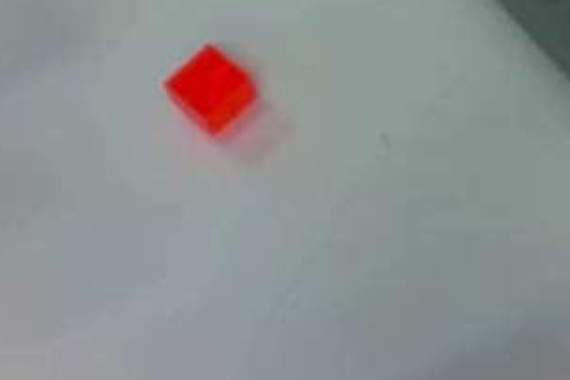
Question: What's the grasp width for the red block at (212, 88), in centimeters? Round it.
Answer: 2 cm

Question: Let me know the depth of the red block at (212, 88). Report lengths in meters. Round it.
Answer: 0.27 m

